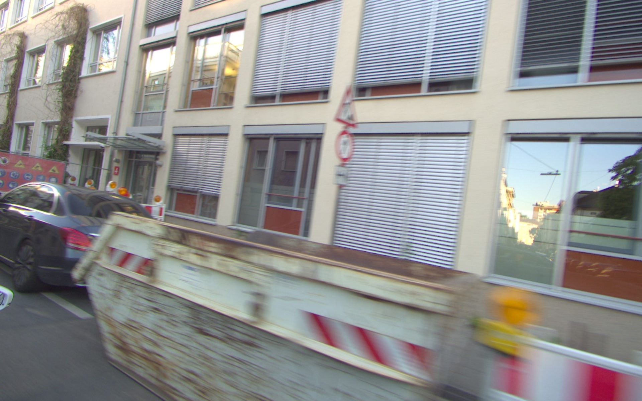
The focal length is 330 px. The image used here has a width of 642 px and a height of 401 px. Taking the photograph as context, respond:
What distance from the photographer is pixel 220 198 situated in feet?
30.0

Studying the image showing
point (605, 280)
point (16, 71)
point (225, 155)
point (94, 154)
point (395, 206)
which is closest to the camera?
point (605, 280)

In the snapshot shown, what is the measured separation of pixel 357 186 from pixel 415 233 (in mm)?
1529

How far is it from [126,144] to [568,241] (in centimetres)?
1147

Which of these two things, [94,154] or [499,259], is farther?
[94,154]

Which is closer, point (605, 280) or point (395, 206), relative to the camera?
point (605, 280)

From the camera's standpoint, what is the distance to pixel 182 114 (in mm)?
10324

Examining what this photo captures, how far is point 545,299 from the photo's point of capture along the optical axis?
16.9 ft

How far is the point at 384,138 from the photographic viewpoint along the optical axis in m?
6.89

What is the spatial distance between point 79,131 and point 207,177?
9209 mm

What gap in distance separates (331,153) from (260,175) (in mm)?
3270

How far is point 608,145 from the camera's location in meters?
5.10

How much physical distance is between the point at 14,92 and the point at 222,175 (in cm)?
1763

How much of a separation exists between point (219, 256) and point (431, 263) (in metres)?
5.08

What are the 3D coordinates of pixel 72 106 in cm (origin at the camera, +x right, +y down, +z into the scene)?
(-1085, -433, 1433)

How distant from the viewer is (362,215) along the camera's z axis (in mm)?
6949

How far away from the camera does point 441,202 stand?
20.3ft

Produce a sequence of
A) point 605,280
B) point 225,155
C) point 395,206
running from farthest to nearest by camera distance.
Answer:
point 225,155
point 395,206
point 605,280

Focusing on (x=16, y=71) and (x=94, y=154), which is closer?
(x=94, y=154)

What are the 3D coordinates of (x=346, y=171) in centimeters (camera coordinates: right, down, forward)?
(44, -67, 611)

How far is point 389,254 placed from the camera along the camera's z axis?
6524 millimetres

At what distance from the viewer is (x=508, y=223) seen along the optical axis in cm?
571

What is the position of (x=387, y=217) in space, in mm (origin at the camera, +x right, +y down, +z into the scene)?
(1316, 153, 6712)
